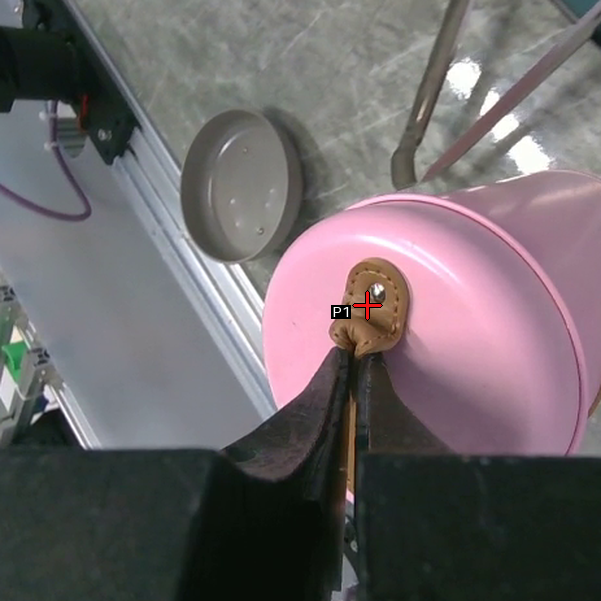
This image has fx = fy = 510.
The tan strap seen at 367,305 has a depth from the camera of 13.9 centimeters.
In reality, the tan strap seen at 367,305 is 1.9 centimeters wide.
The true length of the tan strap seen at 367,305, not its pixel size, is 2.7 centimeters.
